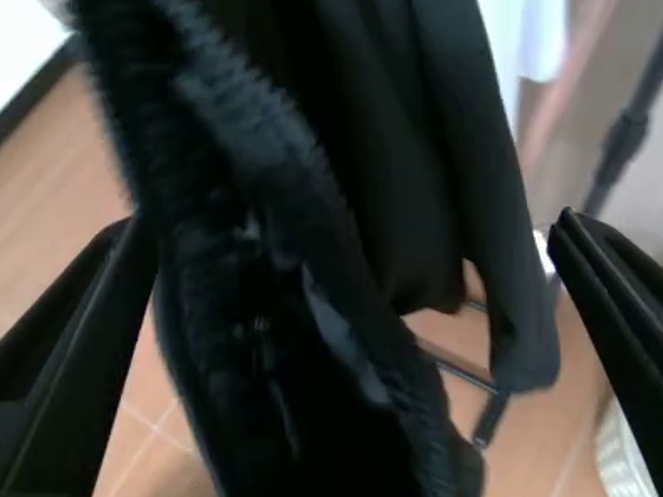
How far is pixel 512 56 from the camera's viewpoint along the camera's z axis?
26.37 inches

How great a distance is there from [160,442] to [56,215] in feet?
2.65

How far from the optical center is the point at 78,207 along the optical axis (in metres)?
1.67

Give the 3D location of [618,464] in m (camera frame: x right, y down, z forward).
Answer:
(0.486, 0.366, 0.932)

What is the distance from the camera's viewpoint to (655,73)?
0.44m

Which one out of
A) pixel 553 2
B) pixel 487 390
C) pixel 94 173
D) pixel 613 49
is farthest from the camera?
pixel 94 173

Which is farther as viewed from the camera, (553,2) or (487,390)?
(487,390)

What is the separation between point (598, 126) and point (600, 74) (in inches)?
3.61

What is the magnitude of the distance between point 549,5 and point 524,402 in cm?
85.9

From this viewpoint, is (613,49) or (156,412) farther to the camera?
(156,412)

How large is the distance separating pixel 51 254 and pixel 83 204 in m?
0.18

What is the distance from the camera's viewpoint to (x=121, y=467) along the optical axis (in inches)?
50.56

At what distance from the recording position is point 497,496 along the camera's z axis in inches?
44.39

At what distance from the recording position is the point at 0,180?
1.77 m

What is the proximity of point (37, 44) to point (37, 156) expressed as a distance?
387 millimetres

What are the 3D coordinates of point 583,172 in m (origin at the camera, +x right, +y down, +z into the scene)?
(0.445, -0.135, 0.982)

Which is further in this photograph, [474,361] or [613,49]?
[474,361]

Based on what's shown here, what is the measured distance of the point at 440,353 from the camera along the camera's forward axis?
4.132ft

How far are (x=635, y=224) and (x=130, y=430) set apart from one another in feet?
3.98

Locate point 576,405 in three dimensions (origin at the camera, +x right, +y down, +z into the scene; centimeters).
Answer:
(52.6, 33.8, 118.4)

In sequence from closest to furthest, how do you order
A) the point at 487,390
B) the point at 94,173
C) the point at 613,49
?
the point at 613,49 → the point at 487,390 → the point at 94,173

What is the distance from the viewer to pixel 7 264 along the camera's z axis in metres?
1.61

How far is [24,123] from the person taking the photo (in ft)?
6.16
